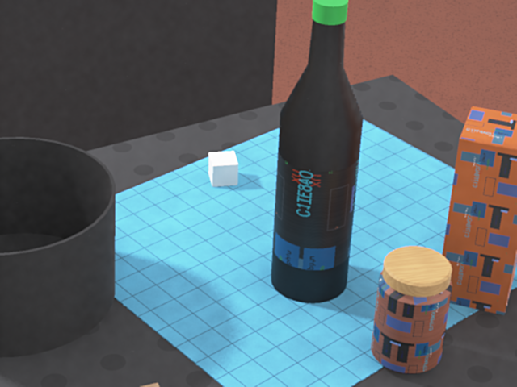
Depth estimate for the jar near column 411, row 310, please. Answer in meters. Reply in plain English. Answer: Its depth is about 1.034 m.
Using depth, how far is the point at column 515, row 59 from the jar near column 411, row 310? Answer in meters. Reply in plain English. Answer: I'd say 2.813 m.
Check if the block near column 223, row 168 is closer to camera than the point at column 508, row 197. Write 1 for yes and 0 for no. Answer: 0
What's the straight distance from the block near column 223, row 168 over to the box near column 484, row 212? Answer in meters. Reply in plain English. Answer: Estimated: 0.330 m.
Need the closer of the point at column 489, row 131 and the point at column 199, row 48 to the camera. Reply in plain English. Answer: The point at column 489, row 131 is closer.
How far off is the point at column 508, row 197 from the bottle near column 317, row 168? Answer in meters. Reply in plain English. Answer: I get 0.176 m.
